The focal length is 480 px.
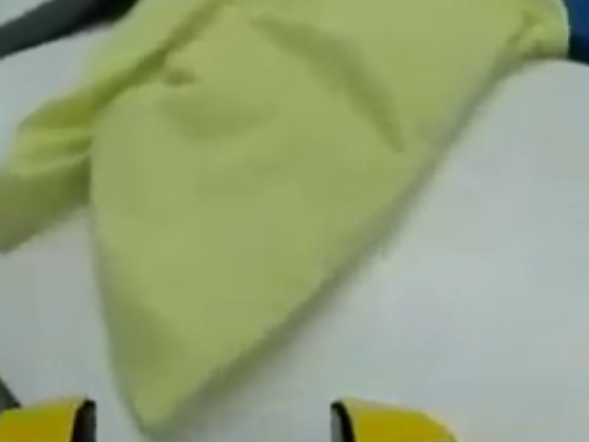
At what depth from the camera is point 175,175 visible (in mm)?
205

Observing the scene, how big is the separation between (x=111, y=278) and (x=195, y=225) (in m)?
0.040

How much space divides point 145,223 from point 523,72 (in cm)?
18.3

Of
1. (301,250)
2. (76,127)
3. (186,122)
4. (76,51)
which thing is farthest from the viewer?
(76,51)

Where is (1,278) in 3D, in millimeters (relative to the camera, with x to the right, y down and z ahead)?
(-163, 35, 237)

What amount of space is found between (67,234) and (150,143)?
7.2 cm

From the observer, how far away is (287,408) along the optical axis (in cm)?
15.5

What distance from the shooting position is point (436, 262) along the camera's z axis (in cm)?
16.9

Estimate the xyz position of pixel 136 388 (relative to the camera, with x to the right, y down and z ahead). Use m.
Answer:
(-0.053, 0.059, 0.155)

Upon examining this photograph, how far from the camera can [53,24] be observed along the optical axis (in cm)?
41.8

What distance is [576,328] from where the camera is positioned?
0.453 ft

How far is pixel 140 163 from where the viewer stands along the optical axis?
0.696ft

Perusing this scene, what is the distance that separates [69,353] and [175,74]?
0.531 feet

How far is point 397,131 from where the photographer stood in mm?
187

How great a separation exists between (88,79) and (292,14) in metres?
0.142

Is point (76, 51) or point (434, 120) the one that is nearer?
point (434, 120)

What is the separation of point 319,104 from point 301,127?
0.053 ft

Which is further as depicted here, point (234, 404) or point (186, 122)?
point (186, 122)

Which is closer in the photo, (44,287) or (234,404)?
(234,404)

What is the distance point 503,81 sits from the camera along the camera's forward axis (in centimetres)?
20.3

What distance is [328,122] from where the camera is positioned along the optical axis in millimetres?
205

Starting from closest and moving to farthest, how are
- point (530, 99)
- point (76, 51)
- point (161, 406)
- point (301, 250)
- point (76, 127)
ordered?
point (161, 406) < point (301, 250) < point (530, 99) < point (76, 127) < point (76, 51)

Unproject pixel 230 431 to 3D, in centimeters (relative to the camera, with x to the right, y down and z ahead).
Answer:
(-2.0, 7.3, 15.6)
